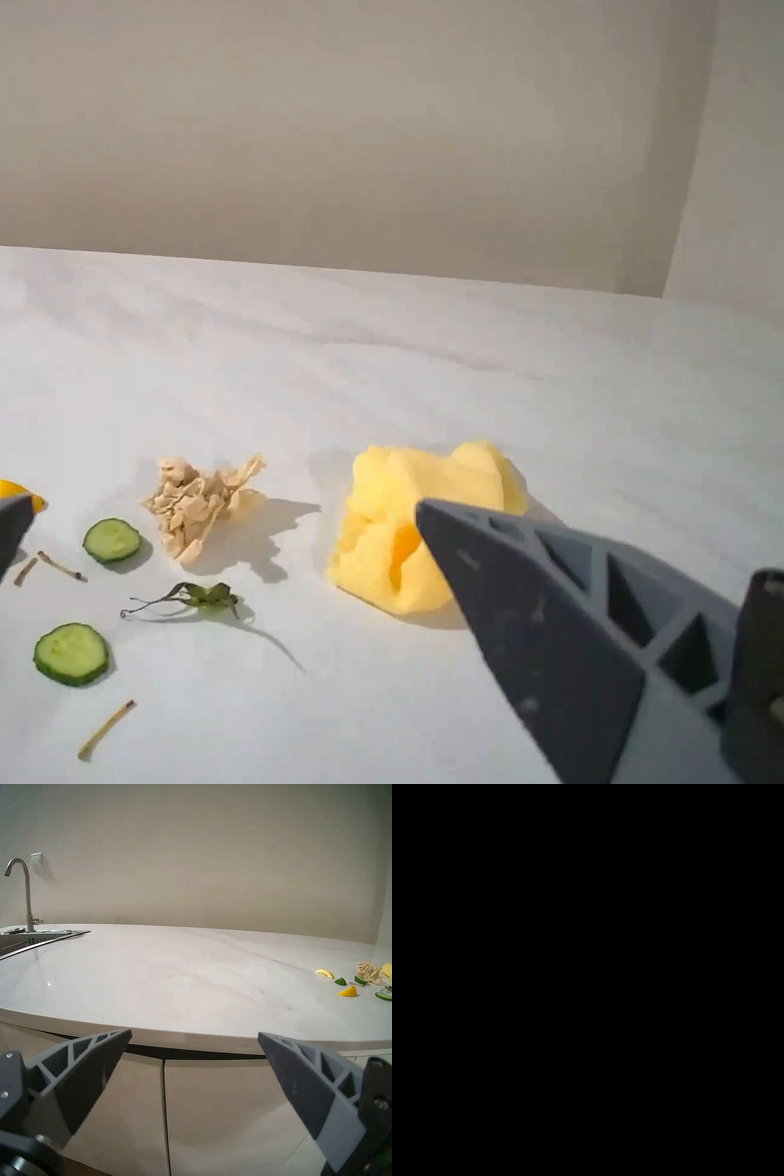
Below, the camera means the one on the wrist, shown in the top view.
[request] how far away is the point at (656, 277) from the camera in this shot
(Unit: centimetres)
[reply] Approximately 123.7 cm.
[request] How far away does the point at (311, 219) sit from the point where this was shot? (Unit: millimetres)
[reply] Approximately 1017 mm.
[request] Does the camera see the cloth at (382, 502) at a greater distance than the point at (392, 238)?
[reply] No.
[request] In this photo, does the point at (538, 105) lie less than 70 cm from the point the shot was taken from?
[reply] No.
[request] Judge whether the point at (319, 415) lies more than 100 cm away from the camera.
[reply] No.
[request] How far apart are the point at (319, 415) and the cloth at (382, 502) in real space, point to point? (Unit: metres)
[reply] Approximately 0.148 m.
